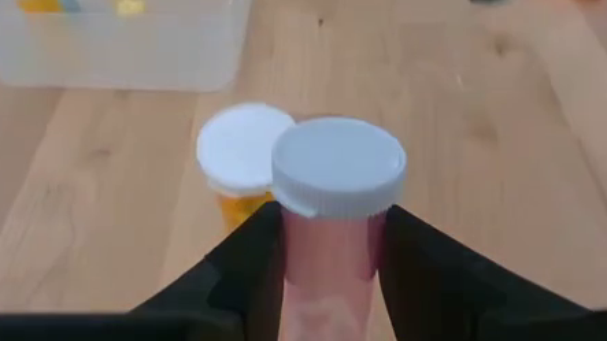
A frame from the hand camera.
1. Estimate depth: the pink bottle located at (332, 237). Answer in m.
0.086 metres.
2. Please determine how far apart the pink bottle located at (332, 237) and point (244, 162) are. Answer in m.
0.101 metres.
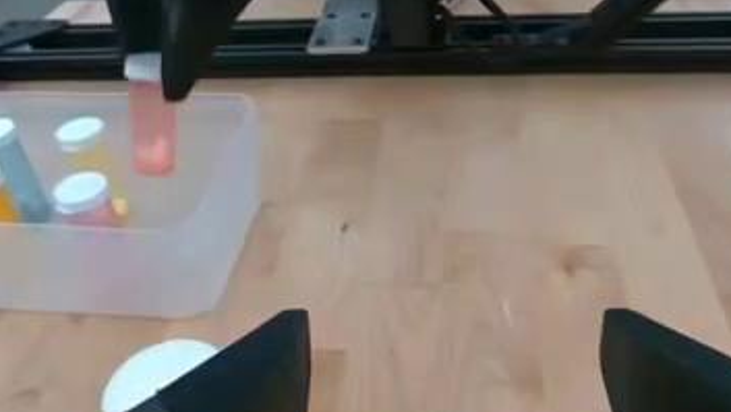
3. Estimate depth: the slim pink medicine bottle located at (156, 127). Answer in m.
0.351 metres.
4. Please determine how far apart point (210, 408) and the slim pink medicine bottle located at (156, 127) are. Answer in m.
0.300 metres.
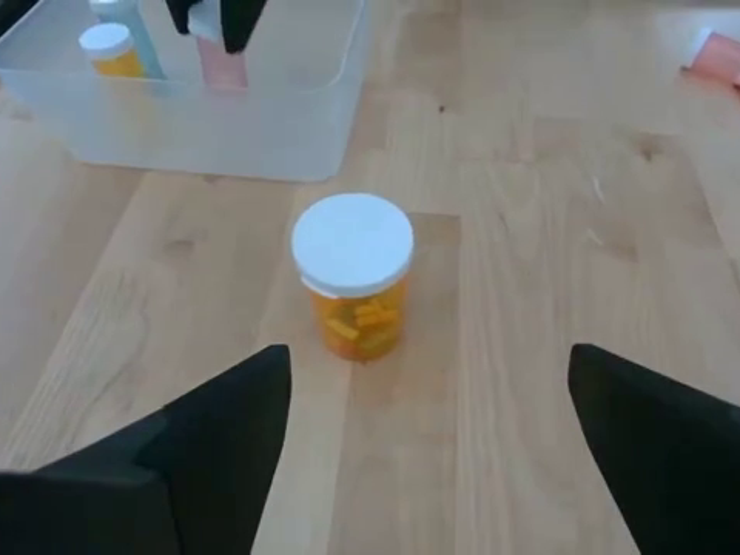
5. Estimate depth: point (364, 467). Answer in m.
0.200 metres.
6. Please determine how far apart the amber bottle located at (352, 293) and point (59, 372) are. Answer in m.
0.150 metres.
